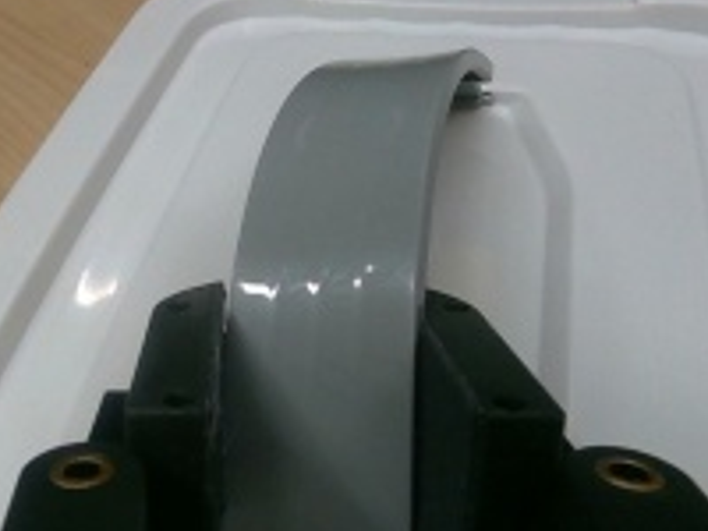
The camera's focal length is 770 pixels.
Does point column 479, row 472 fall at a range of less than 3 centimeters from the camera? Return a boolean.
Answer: False
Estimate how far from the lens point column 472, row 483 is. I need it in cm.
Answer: 7.9 centimeters.
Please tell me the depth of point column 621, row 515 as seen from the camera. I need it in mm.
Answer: 69 millimeters.
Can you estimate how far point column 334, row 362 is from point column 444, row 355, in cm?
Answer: 2.0 centimeters.
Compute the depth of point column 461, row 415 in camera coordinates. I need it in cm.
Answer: 8.2 centimeters.
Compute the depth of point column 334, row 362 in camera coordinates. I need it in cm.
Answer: 10.8 centimeters.
